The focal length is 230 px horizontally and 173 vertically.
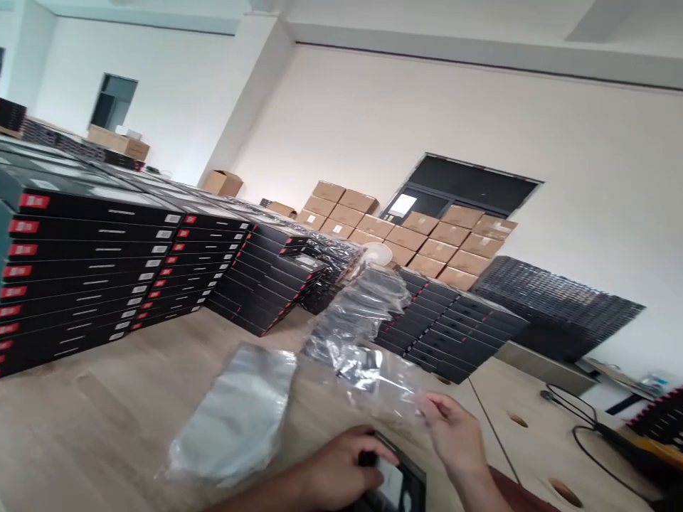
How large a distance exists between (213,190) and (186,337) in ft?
11.154

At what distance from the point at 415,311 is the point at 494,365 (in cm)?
66.4

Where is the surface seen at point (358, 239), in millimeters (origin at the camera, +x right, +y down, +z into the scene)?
(172, -234, 2468)

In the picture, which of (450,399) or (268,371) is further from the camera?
(268,371)

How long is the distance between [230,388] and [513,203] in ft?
10.016

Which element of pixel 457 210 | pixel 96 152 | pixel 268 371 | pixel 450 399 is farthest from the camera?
pixel 457 210

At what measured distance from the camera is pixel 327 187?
7.933 ft

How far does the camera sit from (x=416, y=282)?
0.743 m

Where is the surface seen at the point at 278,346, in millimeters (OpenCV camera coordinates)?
(-157, 293, 548)

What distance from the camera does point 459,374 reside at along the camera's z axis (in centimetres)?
76.5

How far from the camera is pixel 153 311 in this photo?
41.9 cm

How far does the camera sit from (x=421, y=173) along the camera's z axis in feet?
8.625

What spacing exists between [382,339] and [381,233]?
5.896 ft

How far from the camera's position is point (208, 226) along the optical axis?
395mm

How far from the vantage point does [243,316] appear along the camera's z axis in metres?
0.565

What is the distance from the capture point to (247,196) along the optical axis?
130.58 inches

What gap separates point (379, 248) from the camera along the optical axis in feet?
7.260

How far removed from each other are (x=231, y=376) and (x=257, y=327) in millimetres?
160

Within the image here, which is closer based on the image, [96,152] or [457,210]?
[96,152]

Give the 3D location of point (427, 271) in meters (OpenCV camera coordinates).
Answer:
(0.835, 0.196, 2.352)

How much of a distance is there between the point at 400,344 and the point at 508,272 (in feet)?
7.151

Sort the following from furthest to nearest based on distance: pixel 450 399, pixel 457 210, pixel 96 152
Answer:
pixel 457 210
pixel 96 152
pixel 450 399
